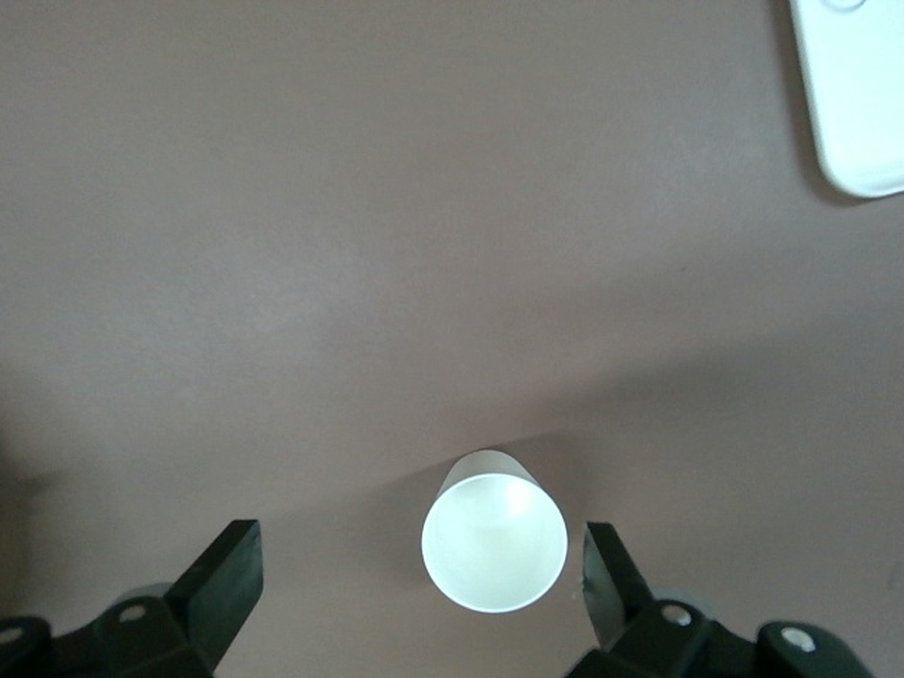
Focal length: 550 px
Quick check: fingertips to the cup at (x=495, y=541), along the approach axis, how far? 0.191 m
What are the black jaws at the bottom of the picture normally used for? They are used for gripping and picking up objects.
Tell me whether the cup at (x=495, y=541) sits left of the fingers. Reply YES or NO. NO
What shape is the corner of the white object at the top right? It is rounded.
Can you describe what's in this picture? A white cup stands on a plain greyish-brown surface between two black gripper fingers, with part of a white object with rounded corners in the top right corner.
